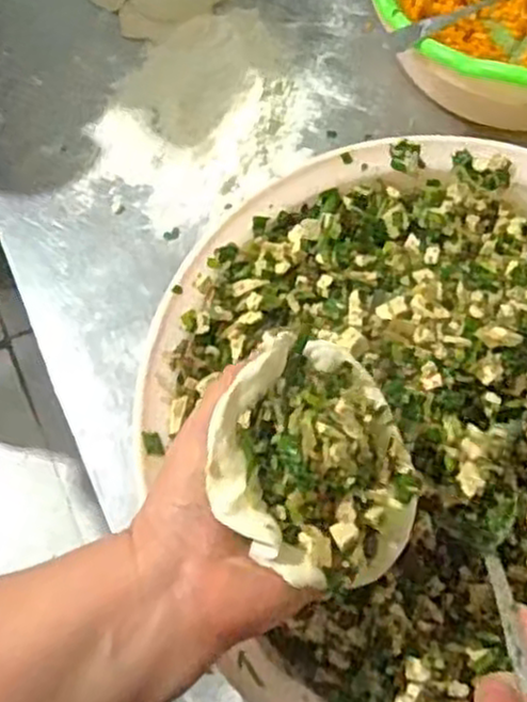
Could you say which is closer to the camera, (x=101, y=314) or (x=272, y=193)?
(x=272, y=193)

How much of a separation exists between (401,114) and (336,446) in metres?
0.419

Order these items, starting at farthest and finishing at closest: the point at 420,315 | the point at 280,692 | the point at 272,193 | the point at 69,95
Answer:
the point at 69,95
the point at 272,193
the point at 420,315
the point at 280,692

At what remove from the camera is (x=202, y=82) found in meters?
0.677

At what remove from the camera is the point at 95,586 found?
33.0 centimetres

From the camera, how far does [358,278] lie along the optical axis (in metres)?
0.486

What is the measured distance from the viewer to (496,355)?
1.429 feet

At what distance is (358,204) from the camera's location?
51.6 cm

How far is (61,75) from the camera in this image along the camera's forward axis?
695mm

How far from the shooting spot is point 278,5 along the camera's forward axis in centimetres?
71.8

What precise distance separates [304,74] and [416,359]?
0.358 metres

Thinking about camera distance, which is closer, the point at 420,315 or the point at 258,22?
the point at 420,315

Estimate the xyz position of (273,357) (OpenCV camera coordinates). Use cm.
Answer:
(0.5, 0.2, 36.1)

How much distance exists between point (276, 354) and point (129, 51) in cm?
46.3

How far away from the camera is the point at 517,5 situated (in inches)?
25.91

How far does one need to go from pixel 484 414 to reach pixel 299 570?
0.156m

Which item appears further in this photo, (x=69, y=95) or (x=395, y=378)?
(x=69, y=95)

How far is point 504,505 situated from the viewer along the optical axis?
43.6 centimetres

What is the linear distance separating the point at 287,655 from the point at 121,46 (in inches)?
21.18

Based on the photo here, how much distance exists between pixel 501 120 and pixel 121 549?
0.503 metres

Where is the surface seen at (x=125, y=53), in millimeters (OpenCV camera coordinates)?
(-132, -283, 702)

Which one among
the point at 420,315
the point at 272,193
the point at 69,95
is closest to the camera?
the point at 420,315

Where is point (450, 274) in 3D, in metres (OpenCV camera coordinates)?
(0.117, -0.049, 0.485)
